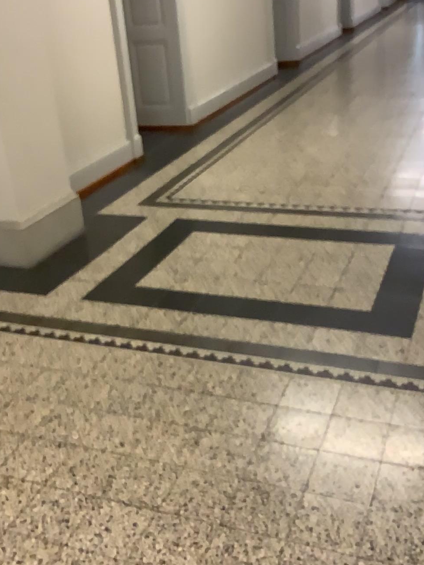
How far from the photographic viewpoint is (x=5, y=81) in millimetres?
3719

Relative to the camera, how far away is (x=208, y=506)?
2170 millimetres

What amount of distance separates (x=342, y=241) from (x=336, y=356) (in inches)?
49.2

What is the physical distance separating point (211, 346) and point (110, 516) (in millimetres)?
1028

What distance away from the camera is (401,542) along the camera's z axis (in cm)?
198

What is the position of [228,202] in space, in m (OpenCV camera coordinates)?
(0.11, -0.54, 4.73)

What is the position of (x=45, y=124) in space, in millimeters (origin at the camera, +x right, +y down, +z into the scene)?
(-957, -908, 3998)

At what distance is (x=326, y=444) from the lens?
239cm

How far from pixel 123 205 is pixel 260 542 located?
315 cm

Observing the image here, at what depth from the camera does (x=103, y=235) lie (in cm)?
435

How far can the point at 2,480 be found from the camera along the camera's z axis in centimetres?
234

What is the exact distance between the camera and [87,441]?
2.49 metres

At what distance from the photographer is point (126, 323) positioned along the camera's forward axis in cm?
329

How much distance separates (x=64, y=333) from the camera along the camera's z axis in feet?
10.6

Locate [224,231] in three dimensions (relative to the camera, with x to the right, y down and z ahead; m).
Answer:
(0.08, -0.31, 4.26)

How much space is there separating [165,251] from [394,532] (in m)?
2.34

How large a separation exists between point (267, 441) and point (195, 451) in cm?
25
